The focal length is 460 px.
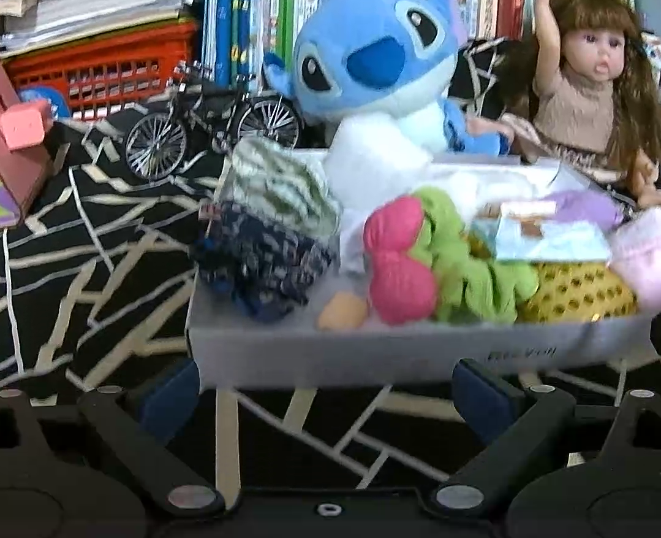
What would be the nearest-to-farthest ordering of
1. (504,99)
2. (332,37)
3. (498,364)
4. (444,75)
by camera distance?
(498,364) → (332,37) → (444,75) → (504,99)

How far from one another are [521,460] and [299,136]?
16.54 inches

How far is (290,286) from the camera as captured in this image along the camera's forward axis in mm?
226

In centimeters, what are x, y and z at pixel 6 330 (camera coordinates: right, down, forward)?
(-18.9, 3.7, 21.7)

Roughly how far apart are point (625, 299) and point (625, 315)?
3.2cm

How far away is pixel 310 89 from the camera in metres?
0.366

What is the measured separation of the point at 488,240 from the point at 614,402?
0.109 m

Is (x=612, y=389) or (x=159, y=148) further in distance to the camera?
(x=159, y=148)

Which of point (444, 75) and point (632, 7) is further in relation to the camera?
point (632, 7)

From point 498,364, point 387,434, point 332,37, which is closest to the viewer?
point 387,434

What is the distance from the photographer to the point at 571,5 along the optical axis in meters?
0.356

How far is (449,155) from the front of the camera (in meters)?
0.383

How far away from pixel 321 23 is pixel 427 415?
1.002 ft

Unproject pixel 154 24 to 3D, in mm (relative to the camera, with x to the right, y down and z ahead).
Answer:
(-164, -225, 358)

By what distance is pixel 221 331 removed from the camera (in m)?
0.184

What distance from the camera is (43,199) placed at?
0.368 meters

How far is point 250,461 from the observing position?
171 millimetres

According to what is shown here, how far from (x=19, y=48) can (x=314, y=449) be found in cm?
44.8

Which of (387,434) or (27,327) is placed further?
(27,327)

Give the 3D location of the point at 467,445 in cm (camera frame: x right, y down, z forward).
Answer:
(5.9, 7.6, 18.1)

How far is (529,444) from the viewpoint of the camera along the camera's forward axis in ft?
0.232

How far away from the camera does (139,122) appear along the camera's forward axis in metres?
0.371

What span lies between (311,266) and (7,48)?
39.4 cm
